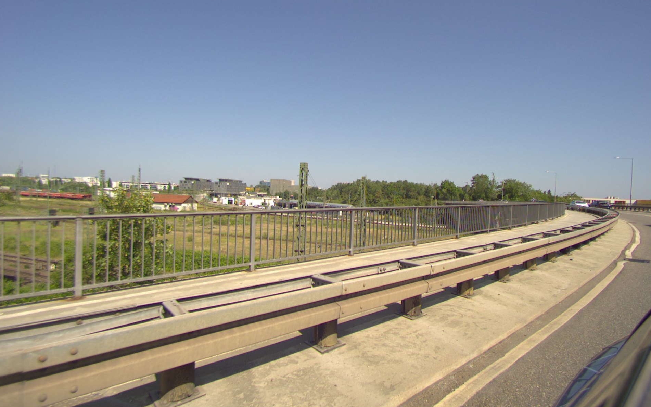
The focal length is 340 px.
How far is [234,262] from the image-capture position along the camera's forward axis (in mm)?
38945

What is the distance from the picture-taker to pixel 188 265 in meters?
38.3

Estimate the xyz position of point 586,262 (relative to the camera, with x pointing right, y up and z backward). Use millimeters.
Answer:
(5639, -1229, -7419)

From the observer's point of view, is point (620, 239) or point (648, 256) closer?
point (648, 256)

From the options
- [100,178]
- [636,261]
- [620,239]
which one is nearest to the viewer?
[636,261]

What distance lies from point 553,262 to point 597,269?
741 millimetres

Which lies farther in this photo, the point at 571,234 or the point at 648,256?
the point at 648,256

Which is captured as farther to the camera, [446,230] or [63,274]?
[63,274]

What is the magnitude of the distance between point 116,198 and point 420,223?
15.1m

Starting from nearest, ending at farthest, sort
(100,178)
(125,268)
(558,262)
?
(558,262) → (125,268) → (100,178)

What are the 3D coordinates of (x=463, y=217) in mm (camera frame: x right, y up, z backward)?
(4228, -417, -10493)

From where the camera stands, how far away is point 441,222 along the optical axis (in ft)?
31.4

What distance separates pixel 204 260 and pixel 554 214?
3445 centimetres

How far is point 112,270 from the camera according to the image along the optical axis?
1702 cm

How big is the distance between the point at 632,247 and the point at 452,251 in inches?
264

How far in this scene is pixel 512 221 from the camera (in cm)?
1363

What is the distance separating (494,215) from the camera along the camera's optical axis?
40.1 feet

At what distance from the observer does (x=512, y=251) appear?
16.6ft

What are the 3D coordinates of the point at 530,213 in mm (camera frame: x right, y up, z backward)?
(9245, -419, -15449)

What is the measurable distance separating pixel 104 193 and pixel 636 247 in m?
21.3

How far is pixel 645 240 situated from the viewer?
12.2 m

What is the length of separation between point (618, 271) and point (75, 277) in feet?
69.5

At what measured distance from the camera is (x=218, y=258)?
131 feet
